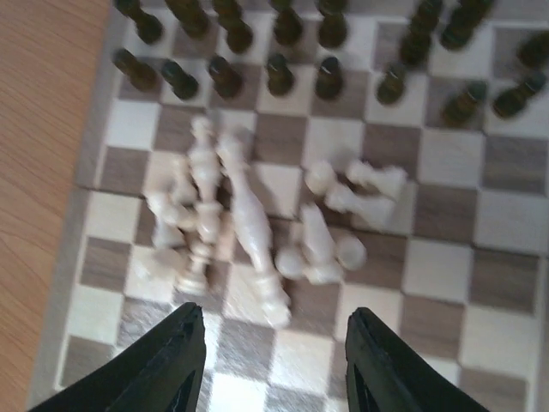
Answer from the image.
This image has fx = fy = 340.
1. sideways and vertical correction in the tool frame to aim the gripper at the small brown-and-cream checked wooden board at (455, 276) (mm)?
Right: 89 mm and down: 37 mm
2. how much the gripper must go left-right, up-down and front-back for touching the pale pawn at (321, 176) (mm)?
Right: 20 mm, up: 11 mm and forward: 79 mm
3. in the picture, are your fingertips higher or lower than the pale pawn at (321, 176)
Lower
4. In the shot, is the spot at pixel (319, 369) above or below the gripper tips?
Below
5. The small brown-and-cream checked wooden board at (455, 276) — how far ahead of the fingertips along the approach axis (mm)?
~63 mm
